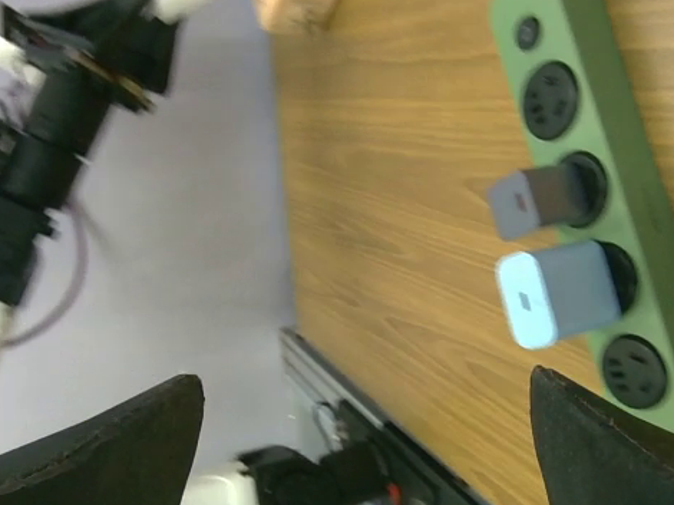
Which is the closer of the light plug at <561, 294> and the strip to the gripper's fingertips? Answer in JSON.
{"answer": "light plug"}
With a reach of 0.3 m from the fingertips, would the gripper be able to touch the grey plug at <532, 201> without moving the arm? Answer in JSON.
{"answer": true}
